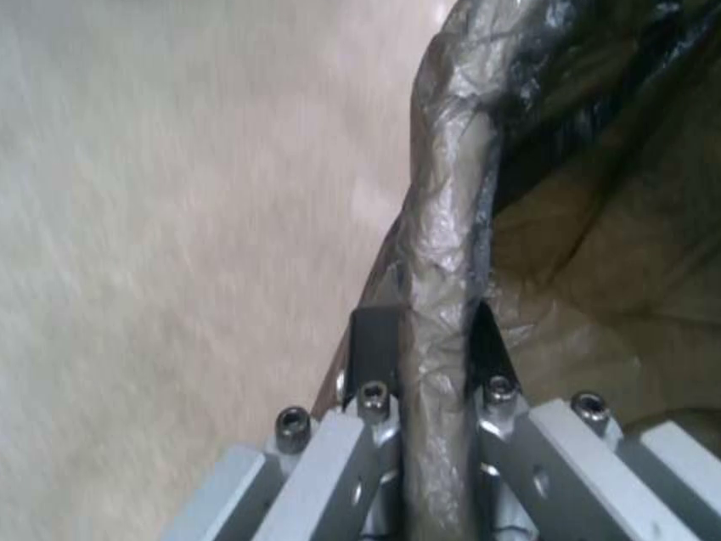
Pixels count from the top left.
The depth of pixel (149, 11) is 54.5 cm.
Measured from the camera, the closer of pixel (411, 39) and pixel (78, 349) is pixel (78, 349).
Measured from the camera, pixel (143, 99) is 48.0 cm away.
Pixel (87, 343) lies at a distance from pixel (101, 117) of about 20.0 cm.
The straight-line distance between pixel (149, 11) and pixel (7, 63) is 16.5 cm.
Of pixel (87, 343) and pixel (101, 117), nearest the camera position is pixel (87, 343).
